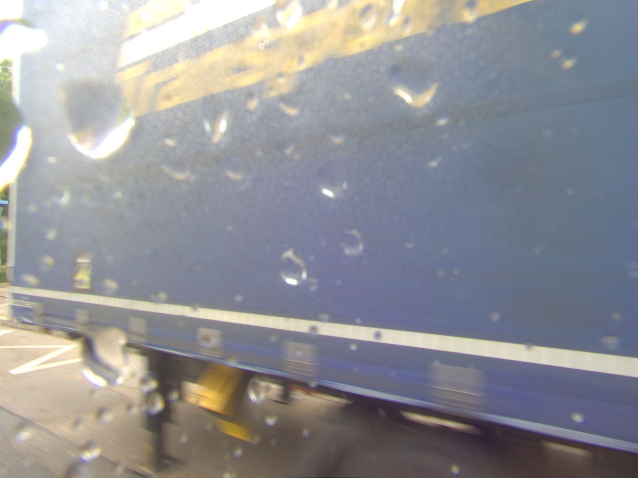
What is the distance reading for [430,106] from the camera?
3.80ft

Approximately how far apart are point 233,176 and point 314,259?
0.50 meters

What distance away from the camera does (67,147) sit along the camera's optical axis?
2.58 meters

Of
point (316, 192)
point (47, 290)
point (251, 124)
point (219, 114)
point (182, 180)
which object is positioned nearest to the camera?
point (316, 192)

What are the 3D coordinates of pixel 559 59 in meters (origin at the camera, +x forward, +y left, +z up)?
(1.00, -0.62, 0.44)

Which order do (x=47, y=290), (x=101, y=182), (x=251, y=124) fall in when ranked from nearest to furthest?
(x=251, y=124), (x=101, y=182), (x=47, y=290)

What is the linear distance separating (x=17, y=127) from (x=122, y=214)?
59.9 inches

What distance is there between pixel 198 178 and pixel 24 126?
2.01 meters

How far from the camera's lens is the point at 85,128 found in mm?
2466

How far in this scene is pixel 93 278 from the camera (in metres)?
2.37

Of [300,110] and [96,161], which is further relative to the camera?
[96,161]

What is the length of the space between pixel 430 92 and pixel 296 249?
788 mm

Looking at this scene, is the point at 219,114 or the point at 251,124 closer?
the point at 251,124

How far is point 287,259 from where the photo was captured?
1.66m

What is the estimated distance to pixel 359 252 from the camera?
50.8 inches

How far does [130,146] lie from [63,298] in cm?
103

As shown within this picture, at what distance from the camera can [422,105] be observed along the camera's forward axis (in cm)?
118

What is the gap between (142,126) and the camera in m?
2.19

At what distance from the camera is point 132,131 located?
7.29 feet

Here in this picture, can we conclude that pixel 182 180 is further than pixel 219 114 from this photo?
Yes

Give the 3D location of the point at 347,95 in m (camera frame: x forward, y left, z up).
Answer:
(1.35, -0.10, 0.48)

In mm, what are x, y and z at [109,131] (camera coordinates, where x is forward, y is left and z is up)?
(2370, 1245, 615)

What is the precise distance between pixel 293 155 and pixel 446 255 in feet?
2.22
